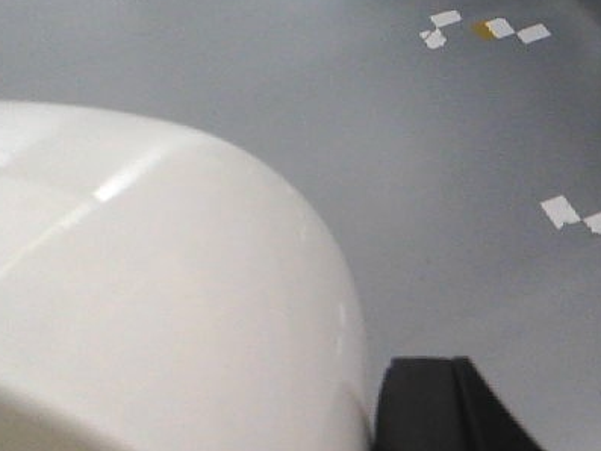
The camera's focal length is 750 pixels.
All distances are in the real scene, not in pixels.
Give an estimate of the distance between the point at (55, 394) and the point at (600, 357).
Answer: 45.7 in
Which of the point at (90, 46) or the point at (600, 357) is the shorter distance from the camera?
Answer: The point at (600, 357)
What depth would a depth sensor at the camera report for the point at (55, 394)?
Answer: 3.2 in
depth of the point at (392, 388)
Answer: 4.5 in
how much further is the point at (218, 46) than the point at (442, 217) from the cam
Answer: 18.4 in
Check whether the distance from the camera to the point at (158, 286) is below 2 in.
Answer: No
